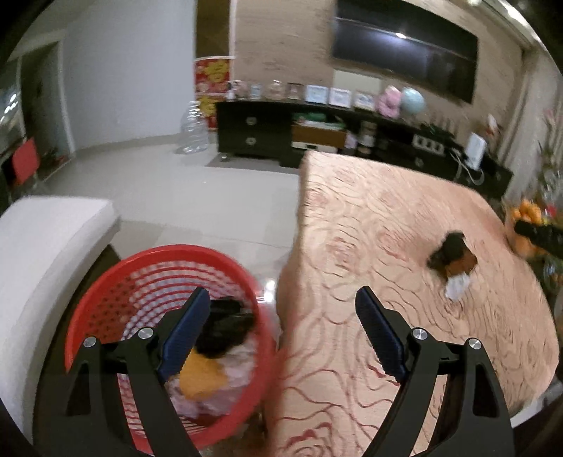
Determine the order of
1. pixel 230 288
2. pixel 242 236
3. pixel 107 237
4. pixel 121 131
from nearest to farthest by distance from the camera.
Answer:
1. pixel 230 288
2. pixel 107 237
3. pixel 242 236
4. pixel 121 131

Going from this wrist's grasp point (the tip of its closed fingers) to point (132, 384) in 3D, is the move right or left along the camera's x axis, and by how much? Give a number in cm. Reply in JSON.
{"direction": "left", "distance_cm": 4.5}

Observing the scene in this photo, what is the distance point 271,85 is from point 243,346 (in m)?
1.432

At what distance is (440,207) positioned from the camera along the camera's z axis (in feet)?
1.440

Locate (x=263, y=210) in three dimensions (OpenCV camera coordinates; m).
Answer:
(-0.091, -0.117, 1.056)

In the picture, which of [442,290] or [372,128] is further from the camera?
[372,128]

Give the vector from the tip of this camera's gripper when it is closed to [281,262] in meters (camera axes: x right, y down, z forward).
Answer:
(0.000, 0.073, 0.687)

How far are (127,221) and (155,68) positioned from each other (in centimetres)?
156.2

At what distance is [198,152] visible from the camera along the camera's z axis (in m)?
1.601

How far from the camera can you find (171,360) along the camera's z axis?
0.214 ft

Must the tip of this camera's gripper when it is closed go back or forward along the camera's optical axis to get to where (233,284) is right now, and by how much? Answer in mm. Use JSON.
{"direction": "forward", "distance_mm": 72}

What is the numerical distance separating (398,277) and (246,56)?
1.816 metres

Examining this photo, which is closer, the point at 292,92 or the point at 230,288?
the point at 230,288

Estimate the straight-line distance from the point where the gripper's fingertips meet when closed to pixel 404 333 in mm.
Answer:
78

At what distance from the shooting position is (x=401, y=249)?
320 millimetres

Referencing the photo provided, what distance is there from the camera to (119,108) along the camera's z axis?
5.199 ft

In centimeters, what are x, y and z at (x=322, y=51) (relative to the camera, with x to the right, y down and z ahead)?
(30.5, -136.1, 117.9)

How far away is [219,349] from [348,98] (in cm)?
141.8

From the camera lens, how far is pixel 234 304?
0.561 ft

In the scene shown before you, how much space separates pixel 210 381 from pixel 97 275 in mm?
401

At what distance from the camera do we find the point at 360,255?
0.306 meters

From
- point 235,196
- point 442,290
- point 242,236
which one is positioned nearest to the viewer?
point 442,290

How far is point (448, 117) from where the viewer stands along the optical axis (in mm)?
1255

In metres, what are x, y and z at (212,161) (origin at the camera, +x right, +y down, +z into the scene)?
(-0.502, -0.529, 1.463)

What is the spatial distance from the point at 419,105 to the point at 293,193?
3.496ft

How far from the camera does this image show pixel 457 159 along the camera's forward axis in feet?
3.528

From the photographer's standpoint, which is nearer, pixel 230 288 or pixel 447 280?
pixel 230 288
